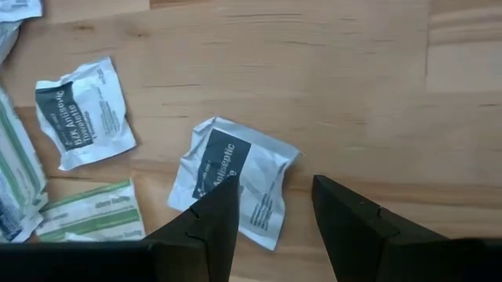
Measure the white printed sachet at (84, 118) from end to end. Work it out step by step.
Real span ≈ 4.7 cm
Edges: (70, 73), (97, 160)
Span in the image = sqrt((97 - 70)^2 + (160 - 73)^2) = 91 px
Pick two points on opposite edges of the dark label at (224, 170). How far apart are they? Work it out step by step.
Real span ≈ 1.8 cm
Edges: (202, 162), (238, 175)
Span in the image = sqrt((238 - 202)^2 + (175 - 162)^2) = 38 px
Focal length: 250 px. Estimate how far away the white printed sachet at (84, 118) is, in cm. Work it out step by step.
Depth = focal length * real span / span in the image = 250 * 4.7 / 91 = 12.9 cm
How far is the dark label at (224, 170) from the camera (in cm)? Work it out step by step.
Depth = focal length * real span / span in the image = 250 * 1.8 / 38 = 11.8 cm
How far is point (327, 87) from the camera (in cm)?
10.1
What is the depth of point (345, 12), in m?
0.096
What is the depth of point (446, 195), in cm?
9.4
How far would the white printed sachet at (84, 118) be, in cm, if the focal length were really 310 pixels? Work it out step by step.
Depth = focal length * real span / span in the image = 310 * 4.7 / 91 = 16.0 cm
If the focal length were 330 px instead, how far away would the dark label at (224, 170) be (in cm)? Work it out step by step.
Depth = focal length * real span / span in the image = 330 * 1.8 / 38 = 15.6 cm
